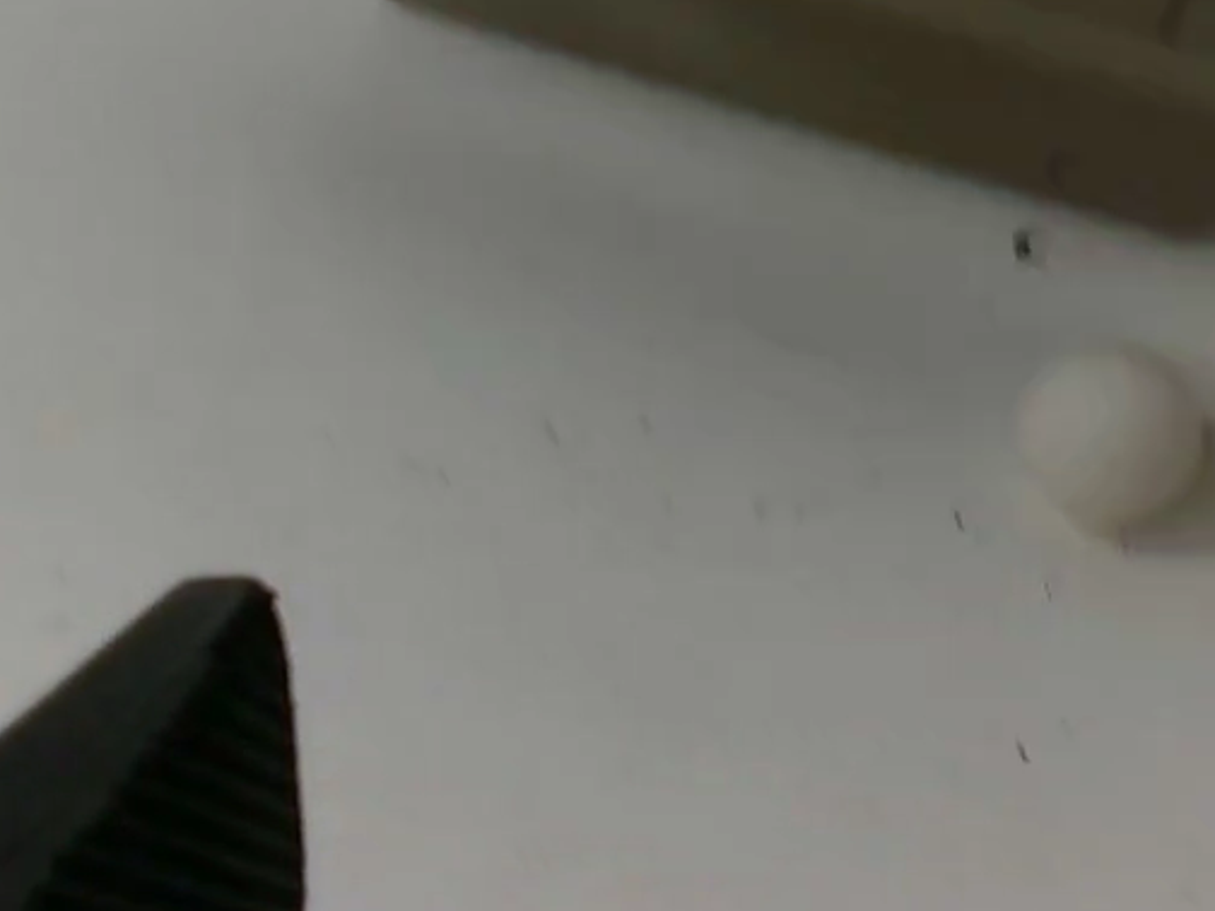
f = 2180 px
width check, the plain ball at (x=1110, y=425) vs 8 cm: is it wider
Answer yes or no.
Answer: No
